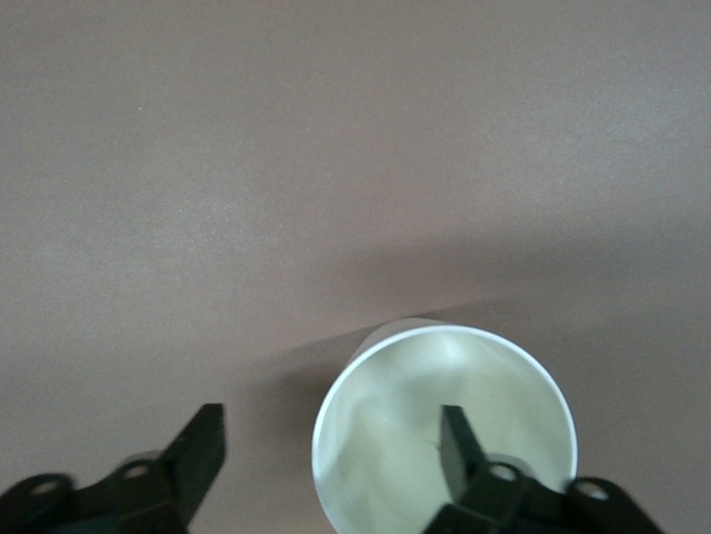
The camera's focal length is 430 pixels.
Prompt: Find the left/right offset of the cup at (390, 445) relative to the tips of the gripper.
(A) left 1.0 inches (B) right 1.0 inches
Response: (B)

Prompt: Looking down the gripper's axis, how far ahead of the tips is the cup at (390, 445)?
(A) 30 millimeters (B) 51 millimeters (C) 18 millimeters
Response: (A)

